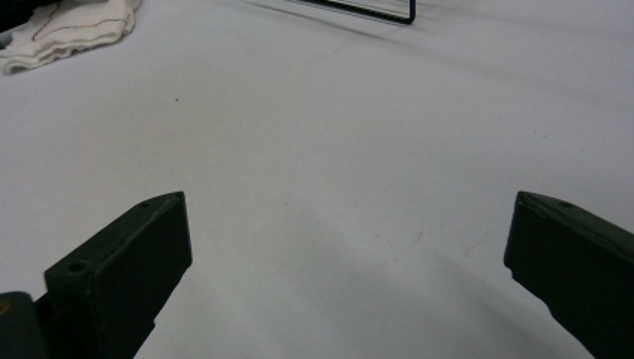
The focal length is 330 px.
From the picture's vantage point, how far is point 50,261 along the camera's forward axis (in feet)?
0.536

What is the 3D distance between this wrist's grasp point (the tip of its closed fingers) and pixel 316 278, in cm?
3.8

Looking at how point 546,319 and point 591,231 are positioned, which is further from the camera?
point 546,319

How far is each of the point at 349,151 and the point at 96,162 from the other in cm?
16.6

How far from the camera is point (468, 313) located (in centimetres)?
11.0

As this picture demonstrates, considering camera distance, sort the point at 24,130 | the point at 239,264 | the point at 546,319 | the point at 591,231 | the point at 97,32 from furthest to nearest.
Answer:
1. the point at 97,32
2. the point at 24,130
3. the point at 239,264
4. the point at 546,319
5. the point at 591,231

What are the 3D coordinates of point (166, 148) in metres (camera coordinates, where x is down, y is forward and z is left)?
(-0.019, 0.205, 0.095)

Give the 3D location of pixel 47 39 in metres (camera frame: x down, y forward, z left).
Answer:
(-0.151, 0.348, 0.291)

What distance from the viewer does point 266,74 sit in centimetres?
24.0

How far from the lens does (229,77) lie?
24.8 centimetres

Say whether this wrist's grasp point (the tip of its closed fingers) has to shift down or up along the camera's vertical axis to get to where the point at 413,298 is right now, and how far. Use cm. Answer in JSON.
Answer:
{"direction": "down", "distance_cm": 3.6}

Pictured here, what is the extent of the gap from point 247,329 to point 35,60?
0.398 meters

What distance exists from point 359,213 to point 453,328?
57mm

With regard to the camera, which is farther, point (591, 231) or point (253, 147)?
point (253, 147)

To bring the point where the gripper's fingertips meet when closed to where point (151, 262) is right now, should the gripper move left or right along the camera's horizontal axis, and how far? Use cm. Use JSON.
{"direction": "left", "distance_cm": 4.7}

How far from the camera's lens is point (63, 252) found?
0.166 meters

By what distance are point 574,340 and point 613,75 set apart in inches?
5.74

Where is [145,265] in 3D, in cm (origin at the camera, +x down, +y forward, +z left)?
(2.0, 7.4, 3.9)

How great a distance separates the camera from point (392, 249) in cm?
13.1

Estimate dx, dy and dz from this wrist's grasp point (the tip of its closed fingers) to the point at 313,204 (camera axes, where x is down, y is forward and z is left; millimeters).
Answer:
(5, 41, 10)

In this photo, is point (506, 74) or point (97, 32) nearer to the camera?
point (506, 74)

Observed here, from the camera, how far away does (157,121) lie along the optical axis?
228 millimetres

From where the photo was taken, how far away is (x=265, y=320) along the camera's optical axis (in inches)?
4.81

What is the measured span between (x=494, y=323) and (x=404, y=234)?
1.71 inches

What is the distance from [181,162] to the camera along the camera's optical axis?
0.633 feet

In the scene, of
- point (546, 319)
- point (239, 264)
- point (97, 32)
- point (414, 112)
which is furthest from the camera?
point (97, 32)

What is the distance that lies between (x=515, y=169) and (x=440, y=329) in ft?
0.263
